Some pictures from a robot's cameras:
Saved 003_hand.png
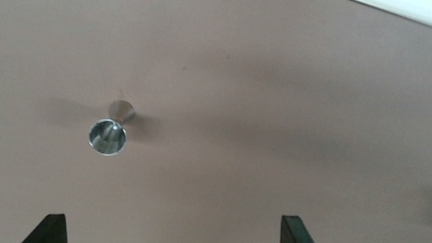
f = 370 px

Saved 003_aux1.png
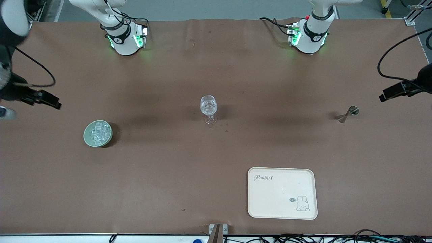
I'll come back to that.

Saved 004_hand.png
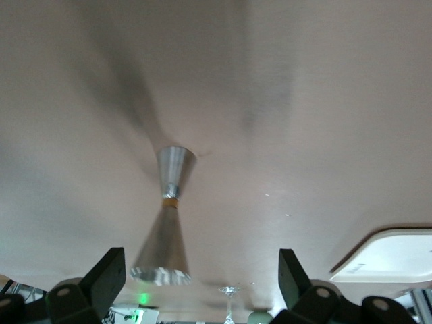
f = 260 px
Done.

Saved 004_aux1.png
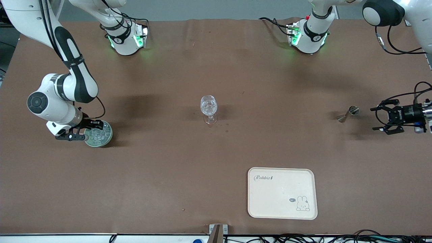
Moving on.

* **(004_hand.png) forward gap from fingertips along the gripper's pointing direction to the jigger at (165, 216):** 5.7 centimetres
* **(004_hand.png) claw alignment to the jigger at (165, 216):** left: 3.4 centimetres / up: 1.4 centimetres
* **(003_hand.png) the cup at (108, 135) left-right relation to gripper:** left
